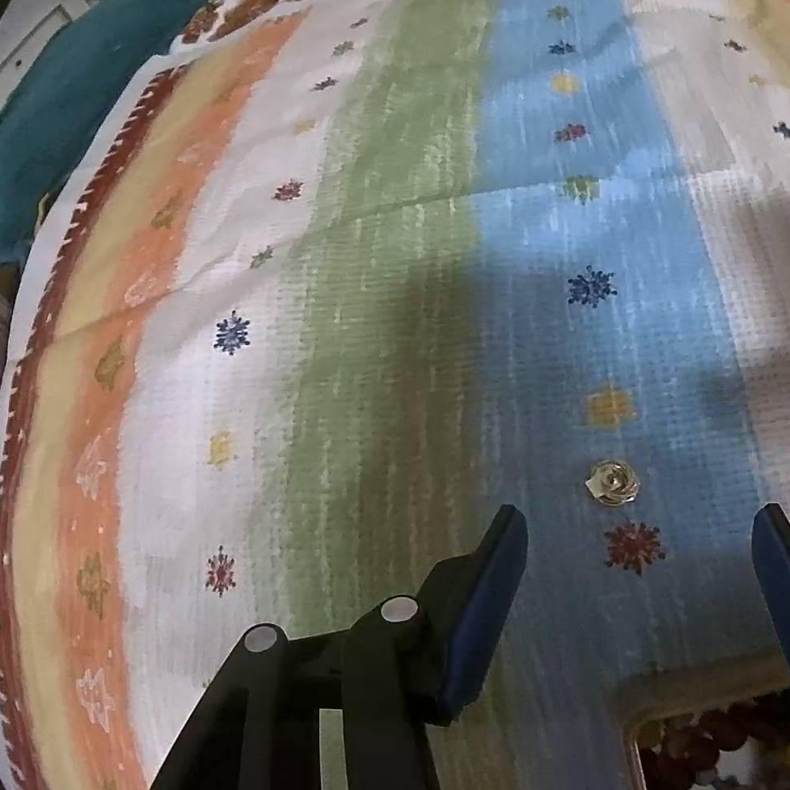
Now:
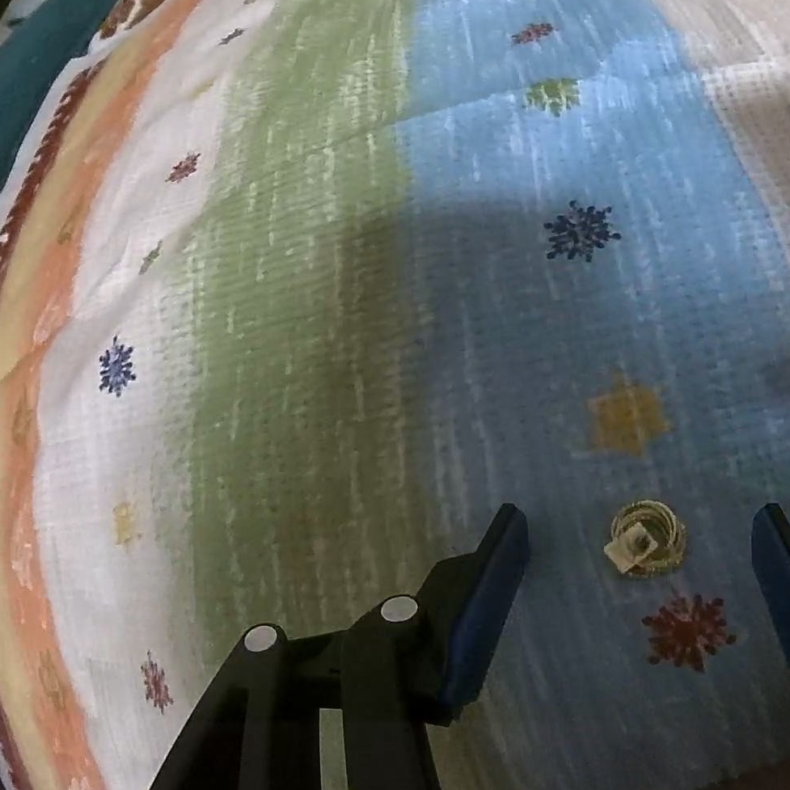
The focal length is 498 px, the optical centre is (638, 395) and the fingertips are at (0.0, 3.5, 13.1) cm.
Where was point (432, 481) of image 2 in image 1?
[478, 434]
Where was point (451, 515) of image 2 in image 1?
[488, 453]
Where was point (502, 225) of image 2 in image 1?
[540, 276]
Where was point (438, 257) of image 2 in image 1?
[497, 293]
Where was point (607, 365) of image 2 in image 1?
[600, 374]
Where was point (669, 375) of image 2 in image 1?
[638, 383]
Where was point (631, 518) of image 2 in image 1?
[605, 467]
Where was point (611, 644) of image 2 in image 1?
[582, 547]
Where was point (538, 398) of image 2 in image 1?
[554, 390]
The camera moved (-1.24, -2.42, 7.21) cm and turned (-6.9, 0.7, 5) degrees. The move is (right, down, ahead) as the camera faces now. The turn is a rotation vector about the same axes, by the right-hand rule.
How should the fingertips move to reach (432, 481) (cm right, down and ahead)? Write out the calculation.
Match in image 1: (478, 434)
Lens distortion: noticeable, but triangulation still works here
Without the rotation = (478, 434) rotated by (6.9, -0.7, -5) degrees = (473, 388)
Disparity in y = 388 - 481 = -93 px
Pixels from centre = 388 - 395 = -7 px
Depth = (focal length * move down - pixels from centre * move ahead) / disparity = (498 * (-2.42) - (-7) * 7.21) / (-93) = (-1205.16 - (-50.47)) / (-93) = -1154.69 / (-93) = 12.4 cm
Right of the camera ~ -5.6 cm
Down from the camera ~ 2.3 cm
From the fingertips = (right, down, depth) - fingertips = (-5.6, 2.3, 12.4) - (0.0, 3.5, 13.1) = (-5.6, -1.2, -0.7) cm
Between the fingers? no
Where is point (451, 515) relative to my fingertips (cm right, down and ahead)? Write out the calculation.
Match in image 1: (488, 453)
Lens distortion: noticeable, but triangulation still works here
Without the rotation = (488, 453) rotated by (6.9, -0.7, -5) degrees = (486, 406)
Disparity in y = 406 - 515 = -109 px
Pixels from centre = 406 - 395 = 11 px
Depth = (focal length * move down - pixels from centre * move ahead) / disparity = (498 * (-2.42) - 11 * 7.21) / (-109) = (-1205.16 - 79.31) / (-109) = -1284.47 / (-109) = 11.8 cm
Right of the camera ~ -4.8 cm
Down from the camera ~ 3.1 cm
From the fingertips = (right, down, depth) - fingertips = (-4.8, 3.1, 11.8) - (0.0, 3.5, 13.1) = (-4.8, -0.4, -1.3) cm
Between the fingers? maybe
